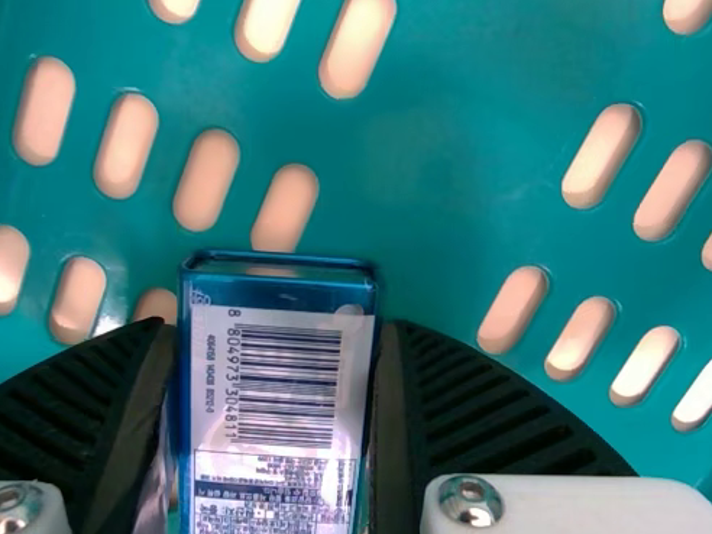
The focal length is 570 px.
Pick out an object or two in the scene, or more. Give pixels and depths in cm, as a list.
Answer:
- blue box (275, 445): 11.5 cm

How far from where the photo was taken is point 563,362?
0.136 metres

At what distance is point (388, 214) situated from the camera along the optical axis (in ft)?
0.405

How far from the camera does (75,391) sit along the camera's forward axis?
0.092 m

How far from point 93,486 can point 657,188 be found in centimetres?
12.2

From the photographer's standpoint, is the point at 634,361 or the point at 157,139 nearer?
the point at 157,139

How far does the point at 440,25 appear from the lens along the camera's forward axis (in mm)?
113

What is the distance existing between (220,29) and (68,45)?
0.100 ft

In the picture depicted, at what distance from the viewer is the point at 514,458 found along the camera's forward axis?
0.085m

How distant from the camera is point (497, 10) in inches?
4.46

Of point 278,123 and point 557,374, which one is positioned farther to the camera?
point 557,374

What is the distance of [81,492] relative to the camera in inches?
2.81

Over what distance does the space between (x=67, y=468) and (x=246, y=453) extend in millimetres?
45

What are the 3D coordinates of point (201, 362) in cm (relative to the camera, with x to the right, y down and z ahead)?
(-3.1, 1.9, 11.0)

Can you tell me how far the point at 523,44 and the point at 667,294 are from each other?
65 mm

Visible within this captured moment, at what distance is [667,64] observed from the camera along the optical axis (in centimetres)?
11.8

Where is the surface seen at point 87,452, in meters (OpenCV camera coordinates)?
(-0.039, 0.027, 0.079)

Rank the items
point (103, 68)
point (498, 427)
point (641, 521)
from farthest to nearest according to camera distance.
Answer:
point (103, 68) → point (498, 427) → point (641, 521)
